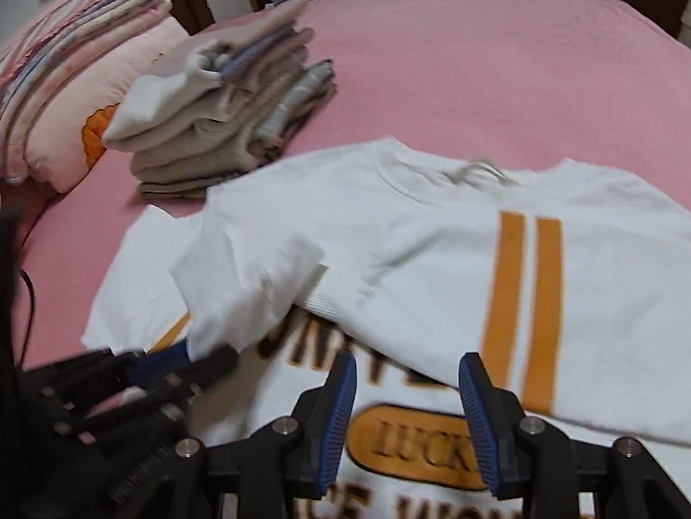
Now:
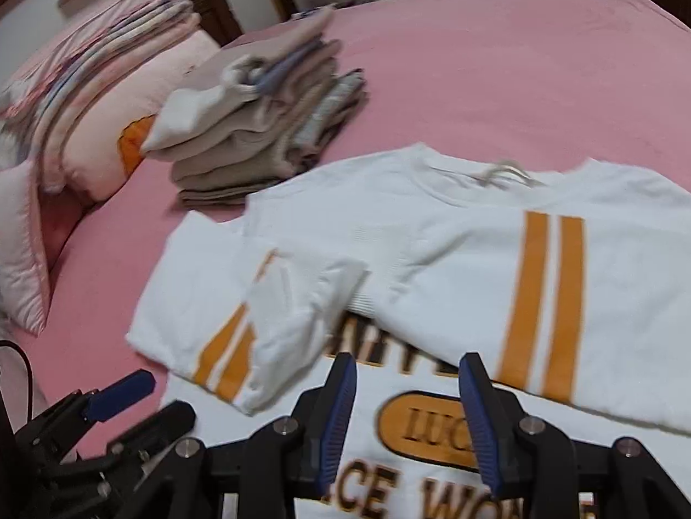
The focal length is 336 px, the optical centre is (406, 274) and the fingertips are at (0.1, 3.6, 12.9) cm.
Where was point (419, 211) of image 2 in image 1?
[388, 209]
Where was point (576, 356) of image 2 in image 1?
[555, 363]
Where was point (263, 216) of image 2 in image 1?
[223, 211]
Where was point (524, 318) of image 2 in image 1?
[500, 323]
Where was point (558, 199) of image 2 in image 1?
[534, 199]
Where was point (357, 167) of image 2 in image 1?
[323, 161]
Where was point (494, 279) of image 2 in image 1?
[468, 282]
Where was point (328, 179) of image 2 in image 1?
[292, 173]
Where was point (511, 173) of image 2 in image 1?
[486, 171]
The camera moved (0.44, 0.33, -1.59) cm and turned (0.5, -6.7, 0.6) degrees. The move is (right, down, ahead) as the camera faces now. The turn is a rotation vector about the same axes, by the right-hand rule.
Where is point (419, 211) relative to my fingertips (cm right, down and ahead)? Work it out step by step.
In image 1: (388, 209)
Lens distortion: small
Without the rotation = (388, 209) rotated by (-0.5, 6.7, -0.6) degrees = (427, 212)
Disparity in x = 427 - 419 = 8 px, too small to triangulate
Depth by eye ≈ 28.3 cm
Right of the camera = (x - centre x) · depth / focal length = (419 - 406) · 28.3 / 336 = 1.1 cm
Down from the camera = (y - centre y) · depth / focal length = (211 - 274) · 28.3 / 336 = -5.3 cm
Offset = (right, down, depth) - fingertips = (1.1, -5.3, 28.3) - (0.1, 3.6, 12.9) = (1.0, -8.9, 15.4) cm
Between the fingers? no
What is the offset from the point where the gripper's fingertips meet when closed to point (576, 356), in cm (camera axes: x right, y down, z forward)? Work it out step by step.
In image 1: (555, 363)
Lens distortion: too large to triangulate
Depth by eye ≈ 18.3 cm
Right of the camera ≈ 10.4 cm
Down from the camera ≈ 5.0 cm
Offset = (right, down, depth) - fingertips = (10.4, 5.0, 18.3) - (0.1, 3.6, 12.9) = (10.3, 1.4, 5.4) cm
Between the fingers? no
